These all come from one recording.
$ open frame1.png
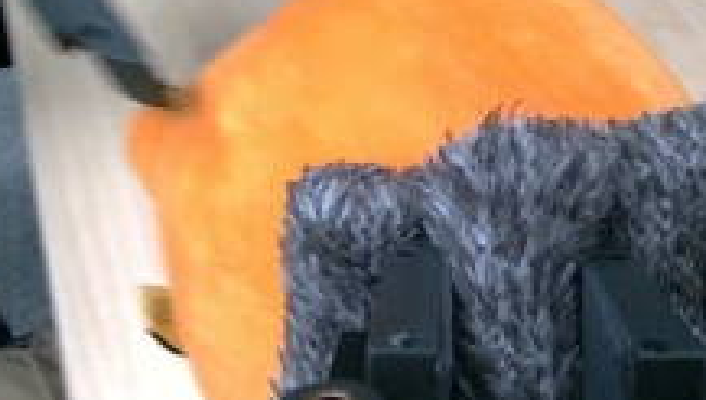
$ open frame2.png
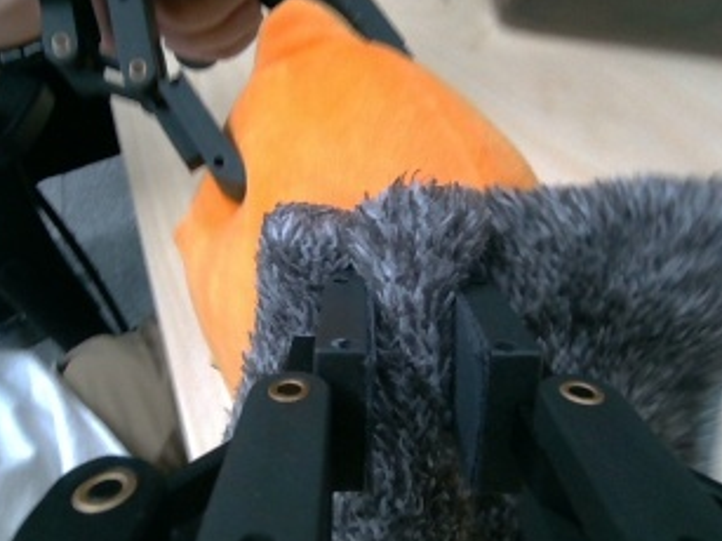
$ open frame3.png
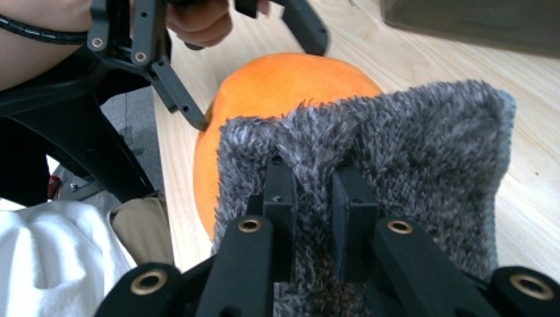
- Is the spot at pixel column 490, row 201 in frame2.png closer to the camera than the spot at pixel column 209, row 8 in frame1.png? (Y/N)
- Y
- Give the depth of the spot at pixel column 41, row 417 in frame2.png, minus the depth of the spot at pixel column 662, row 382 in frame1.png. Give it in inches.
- 9.6 inches
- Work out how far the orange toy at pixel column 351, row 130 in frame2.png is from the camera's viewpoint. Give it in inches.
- 5.4 inches
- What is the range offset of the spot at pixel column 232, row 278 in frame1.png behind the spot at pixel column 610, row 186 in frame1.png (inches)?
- 2.3 inches
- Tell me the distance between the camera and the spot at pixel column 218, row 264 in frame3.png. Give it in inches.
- 2.2 inches
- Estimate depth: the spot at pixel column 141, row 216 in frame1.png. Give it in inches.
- 10.7 inches
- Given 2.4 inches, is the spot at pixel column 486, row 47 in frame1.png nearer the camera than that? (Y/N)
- N
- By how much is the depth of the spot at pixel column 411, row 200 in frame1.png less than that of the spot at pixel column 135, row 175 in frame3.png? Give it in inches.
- 15.7 inches
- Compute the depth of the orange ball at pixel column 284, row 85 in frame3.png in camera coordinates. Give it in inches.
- 4.8 inches
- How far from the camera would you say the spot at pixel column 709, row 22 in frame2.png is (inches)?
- 11.1 inches
